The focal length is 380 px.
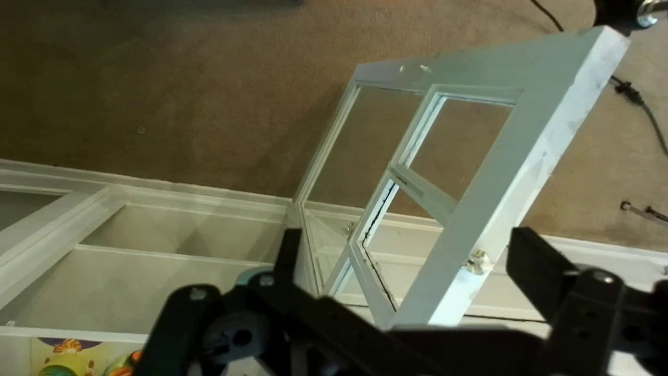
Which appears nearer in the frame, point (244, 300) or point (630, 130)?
point (244, 300)

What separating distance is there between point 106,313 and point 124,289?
0.073 meters

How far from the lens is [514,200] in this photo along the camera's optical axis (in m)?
0.295

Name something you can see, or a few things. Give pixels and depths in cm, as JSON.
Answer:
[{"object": "door", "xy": [527, 192], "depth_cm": 29.5}]

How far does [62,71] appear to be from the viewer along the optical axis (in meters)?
1.063

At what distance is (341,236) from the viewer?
3.491 feet

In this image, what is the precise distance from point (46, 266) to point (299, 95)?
30.17 inches

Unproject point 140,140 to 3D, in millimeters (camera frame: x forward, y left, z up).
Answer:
(1149, 587, 149)

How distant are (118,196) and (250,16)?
638mm

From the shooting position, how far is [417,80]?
585mm

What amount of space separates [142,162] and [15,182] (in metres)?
0.305

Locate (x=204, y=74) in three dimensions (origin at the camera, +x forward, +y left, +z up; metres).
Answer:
(1.121, 0.387, 0.338)

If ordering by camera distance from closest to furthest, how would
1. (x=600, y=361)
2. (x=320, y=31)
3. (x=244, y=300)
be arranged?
(x=600, y=361) → (x=244, y=300) → (x=320, y=31)

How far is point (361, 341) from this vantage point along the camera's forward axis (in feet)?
0.273

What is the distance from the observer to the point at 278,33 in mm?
1119

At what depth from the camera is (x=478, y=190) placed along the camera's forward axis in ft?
1.064

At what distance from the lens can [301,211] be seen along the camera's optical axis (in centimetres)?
117.9

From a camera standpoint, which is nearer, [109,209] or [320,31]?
[109,209]
